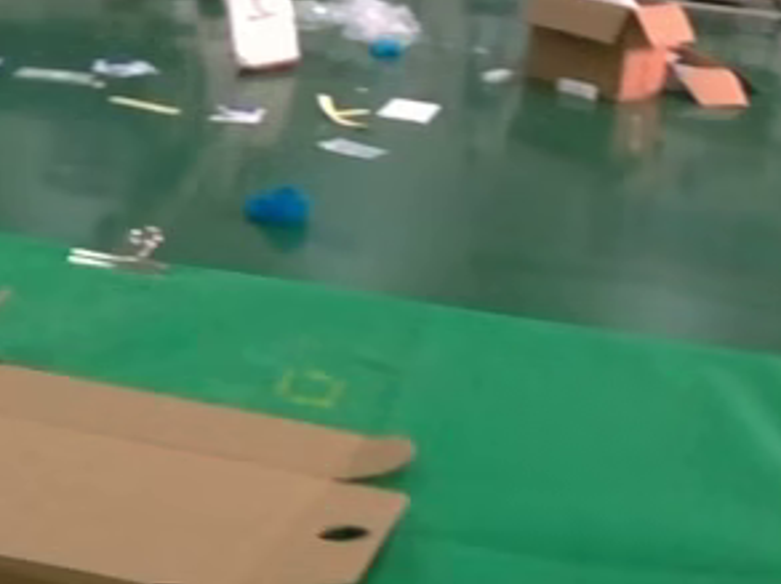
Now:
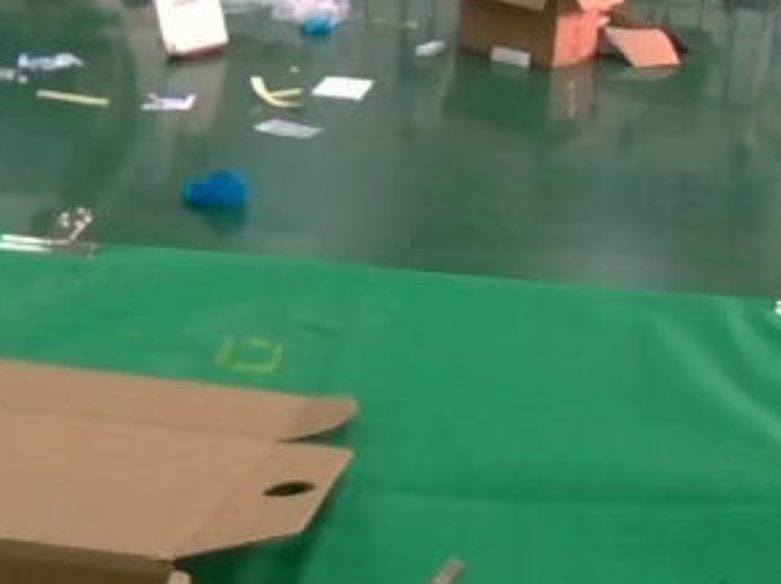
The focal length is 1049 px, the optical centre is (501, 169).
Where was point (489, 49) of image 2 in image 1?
[555, 79]
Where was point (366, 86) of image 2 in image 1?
[432, 110]
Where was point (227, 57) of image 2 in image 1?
[297, 73]
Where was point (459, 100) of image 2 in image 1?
[524, 128]
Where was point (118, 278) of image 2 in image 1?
[184, 300]
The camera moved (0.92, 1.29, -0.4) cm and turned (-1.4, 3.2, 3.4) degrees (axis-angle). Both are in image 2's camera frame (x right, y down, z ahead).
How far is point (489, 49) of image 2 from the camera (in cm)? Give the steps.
Match in image 1: (555, 79)
Lens distortion: small
Without the rotation = (555, 79) rotated by (1.4, -3.2, -3.4) degrees = (490, 52)
Disparity in y = 52 - 49 = 3 px, too small to triangulate
Depth by eye ≈ 441.6 cm
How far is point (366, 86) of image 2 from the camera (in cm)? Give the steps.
Match in image 1: (432, 110)
Lens distortion: small
Without the rotation = (432, 110) rotated by (1.4, -3.2, -3.4) degrees = (369, 90)
Disparity in y = 90 - 86 = 4 px, too small to triangulate
Depth by eye ≈ 391.6 cm
